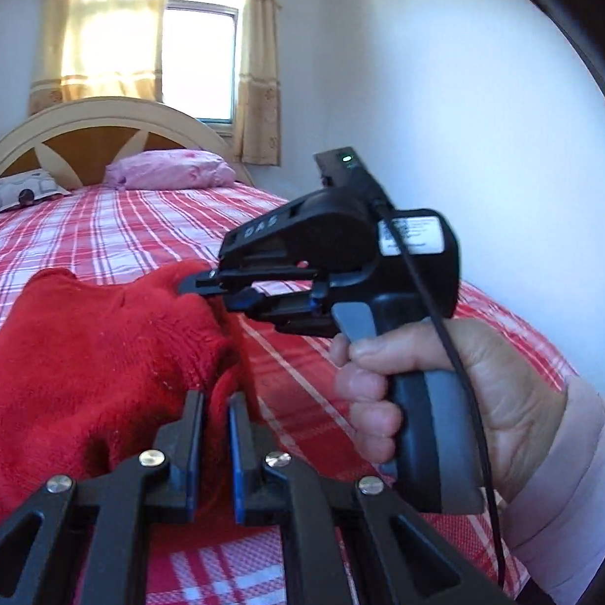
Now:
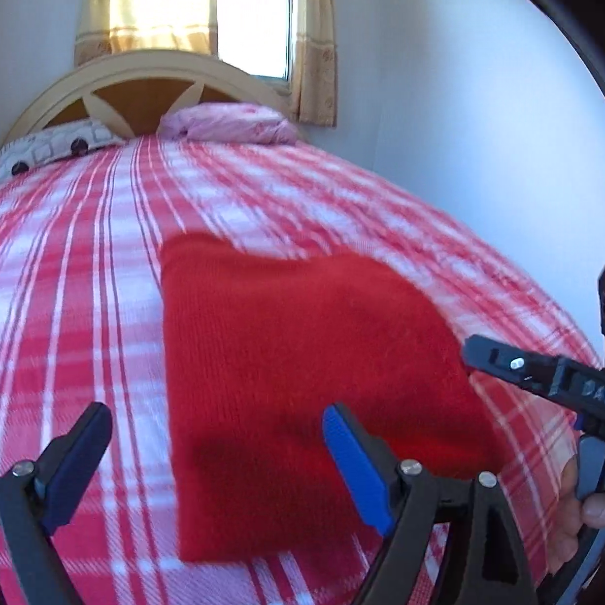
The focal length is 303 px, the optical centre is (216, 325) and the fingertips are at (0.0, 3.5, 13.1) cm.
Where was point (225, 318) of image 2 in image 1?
[25, 348]
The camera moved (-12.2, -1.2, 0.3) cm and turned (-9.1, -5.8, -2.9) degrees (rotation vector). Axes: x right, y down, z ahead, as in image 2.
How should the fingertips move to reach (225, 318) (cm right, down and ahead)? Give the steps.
Same point in image 1: (25, 348)
Lens distortion: too large to triangulate
Estimated depth ~ 19.3 cm
Right of the camera = (x - centre x) * depth / focal length = (225 - 216) * 19.3 / 303 = 0.6 cm
Down from the camera = (y - centre y) * depth / focal length = (318 - 325) * 19.3 / 303 = -0.4 cm
From the fingertips = (right, down, depth) - fingertips = (0.6, -0.4, 19.3) - (0.0, 3.5, 13.1) = (0.6, -3.9, 6.2) cm
Would closing now pinch that exact spot? no
